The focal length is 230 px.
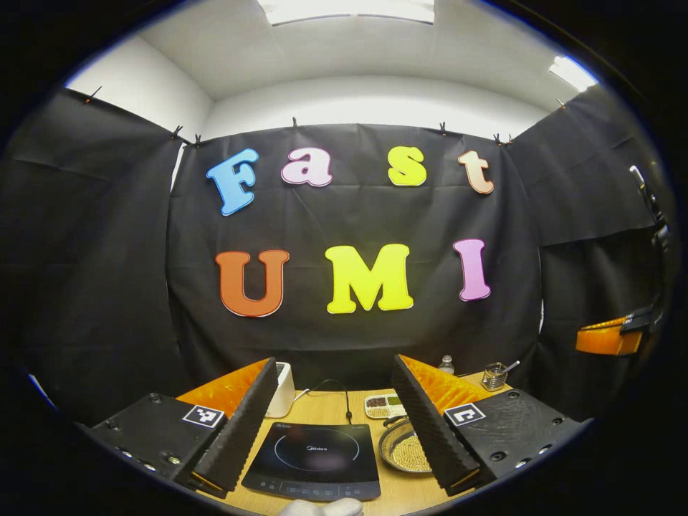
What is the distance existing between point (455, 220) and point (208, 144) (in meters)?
1.314

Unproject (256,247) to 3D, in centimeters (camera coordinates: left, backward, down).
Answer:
(35.5, -88.1, -4.9)

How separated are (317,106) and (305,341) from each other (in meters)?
1.591

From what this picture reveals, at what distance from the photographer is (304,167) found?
0.938m

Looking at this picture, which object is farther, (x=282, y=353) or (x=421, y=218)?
(x=421, y=218)

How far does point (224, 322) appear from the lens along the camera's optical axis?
2.689 feet

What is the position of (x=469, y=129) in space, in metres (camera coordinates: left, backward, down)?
(-0.840, -1.127, -0.974)

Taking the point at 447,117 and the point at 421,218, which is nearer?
the point at 421,218

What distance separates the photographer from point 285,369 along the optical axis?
0.659 m

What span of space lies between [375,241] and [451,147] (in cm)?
72.8

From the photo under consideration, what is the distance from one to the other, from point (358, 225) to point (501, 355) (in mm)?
918

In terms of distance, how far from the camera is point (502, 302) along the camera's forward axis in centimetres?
82.9

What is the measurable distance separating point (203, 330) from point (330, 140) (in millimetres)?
1128

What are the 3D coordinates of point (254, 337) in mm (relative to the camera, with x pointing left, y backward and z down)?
(362, -823, 362)

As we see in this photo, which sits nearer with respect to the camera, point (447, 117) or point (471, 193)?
point (471, 193)

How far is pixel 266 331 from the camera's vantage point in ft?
2.731

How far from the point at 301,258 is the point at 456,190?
78.3 centimetres

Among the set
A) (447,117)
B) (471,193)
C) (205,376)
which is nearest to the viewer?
(205,376)

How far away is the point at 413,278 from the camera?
898 mm

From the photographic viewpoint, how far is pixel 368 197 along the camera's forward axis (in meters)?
0.928

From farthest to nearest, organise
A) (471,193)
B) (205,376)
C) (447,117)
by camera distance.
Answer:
1. (447,117)
2. (471,193)
3. (205,376)

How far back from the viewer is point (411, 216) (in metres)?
0.926

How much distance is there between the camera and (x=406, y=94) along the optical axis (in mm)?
1202
